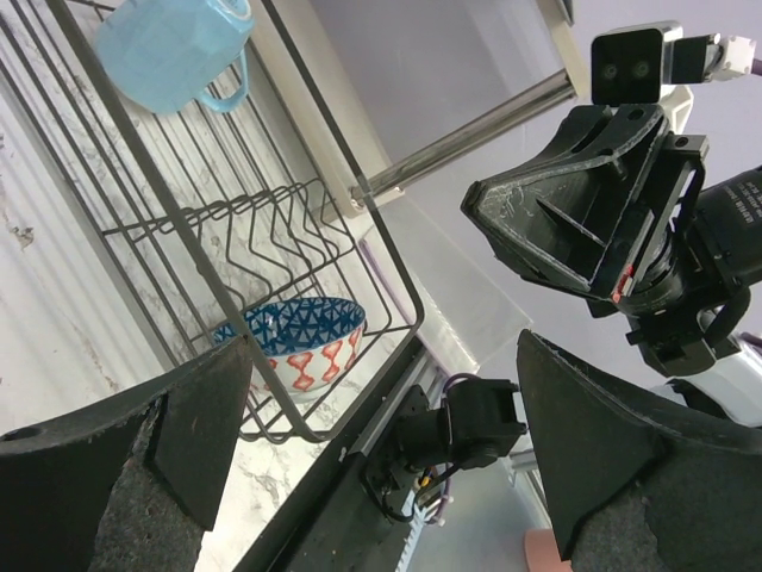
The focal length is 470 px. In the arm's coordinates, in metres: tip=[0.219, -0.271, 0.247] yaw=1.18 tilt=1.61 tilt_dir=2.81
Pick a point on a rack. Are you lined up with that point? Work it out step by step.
Rack: at (212, 213)
Where the gripper would land, going straight down: (29, 499)
Offset right in the picture ≈ 0.026 m
Offset up in the picture ≈ 0.266 m
Picture right, in the arm's axes = (cos(yaw), sin(yaw)) = (cos(1.18), sin(1.18)) = (0.381, 0.925)
Picture up, in the arm's axes = (-sin(yaw), cos(yaw)) = (-0.925, 0.381)
Move = offset right * picture right + offset up * picture up = 0.026 * (0.381, 0.925) + 0.266 * (-0.925, 0.381) = (-0.236, 0.125) m
New position = tip + move = (0.219, -0.271) + (-0.236, 0.125) = (-0.017, -0.146) m
Distance to move = sqrt((-0.236)^2 + 0.125^2) = 0.267 m
Lined up (within 0.02 m)? 0.267 >= 0.02, so no
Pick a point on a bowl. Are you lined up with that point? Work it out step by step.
Bowl: at (311, 336)
Where the gripper would land, going straight down: (29, 499)
Offset right in the picture ≈ 0.129 m
Offset up in the picture ≈ 0.162 m
Picture right, in the arm's axes = (cos(yaw), sin(yaw)) = (cos(1.18), sin(1.18)) = (0.381, 0.925)
Picture up, in the arm's axes = (-sin(yaw), cos(yaw)) = (-0.925, 0.381)
Move = offset right * picture right + offset up * picture up = 0.129 * (0.381, 0.925) + 0.162 * (-0.925, 0.381) = (-0.101, 0.181) m
New position = tip + move = (0.219, -0.271) + (-0.101, 0.181) = (0.118, -0.090) m
Distance to move = sqrt((-0.101)^2 + 0.181^2) = 0.207 m
Lined up (within 0.02 m)? 0.207 >= 0.02, so no
